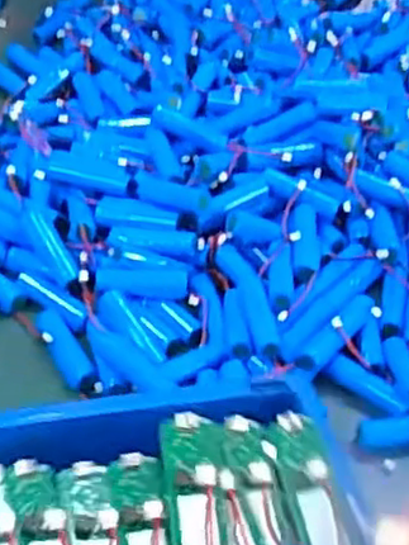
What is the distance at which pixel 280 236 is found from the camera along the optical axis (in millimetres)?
661

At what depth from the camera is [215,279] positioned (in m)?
0.661

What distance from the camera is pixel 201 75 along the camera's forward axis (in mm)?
795

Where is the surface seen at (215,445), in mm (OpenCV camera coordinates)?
(6, 88, 436)

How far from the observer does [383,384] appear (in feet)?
1.915

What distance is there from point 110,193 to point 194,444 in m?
0.319

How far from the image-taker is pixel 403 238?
2.233ft

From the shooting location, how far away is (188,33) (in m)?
0.834

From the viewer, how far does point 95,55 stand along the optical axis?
840mm

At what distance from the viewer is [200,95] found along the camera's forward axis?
30.61 inches

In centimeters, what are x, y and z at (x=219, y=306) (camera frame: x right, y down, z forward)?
(1.2, 2.6, 64.6)

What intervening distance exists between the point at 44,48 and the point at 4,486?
0.573 meters

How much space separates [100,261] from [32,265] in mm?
53

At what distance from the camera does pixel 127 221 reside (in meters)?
0.673

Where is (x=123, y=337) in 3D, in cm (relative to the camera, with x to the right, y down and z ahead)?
(-5.7, 4.6, 60.8)
